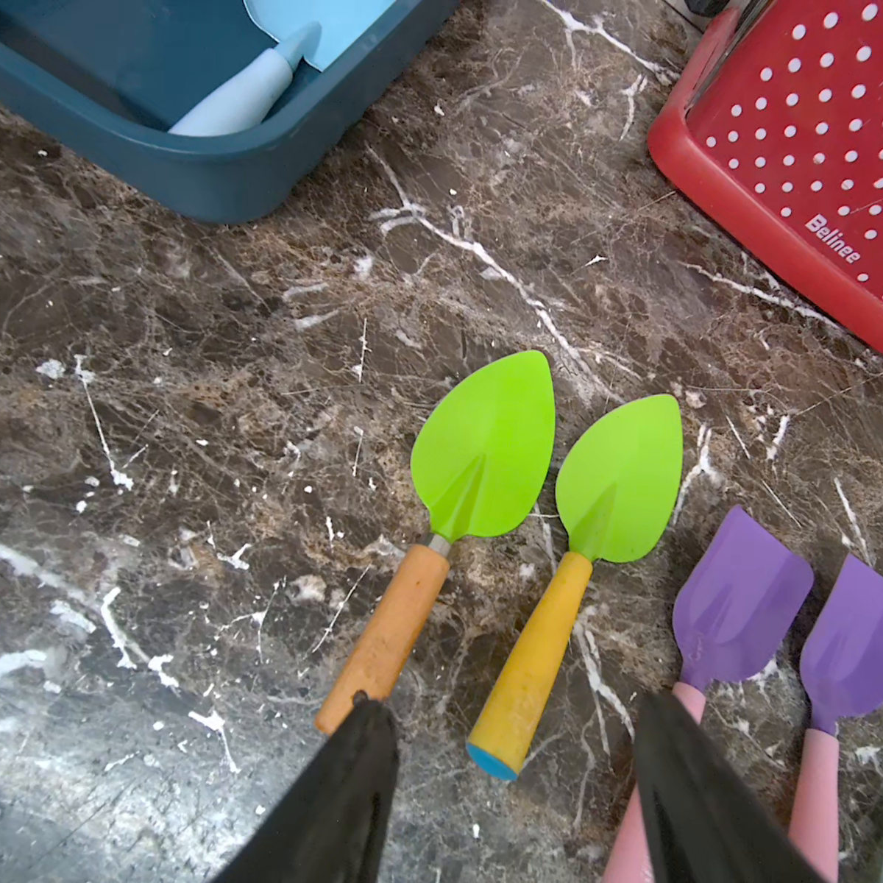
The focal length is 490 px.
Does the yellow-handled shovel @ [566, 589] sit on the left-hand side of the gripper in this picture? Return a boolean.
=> false
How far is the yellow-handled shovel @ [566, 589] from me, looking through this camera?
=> roughly 25.6 cm
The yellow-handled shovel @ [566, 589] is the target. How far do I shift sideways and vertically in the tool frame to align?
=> right: 2.4 cm, down: 9.1 cm
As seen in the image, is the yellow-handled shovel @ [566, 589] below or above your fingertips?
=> above
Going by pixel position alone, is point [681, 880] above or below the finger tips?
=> below
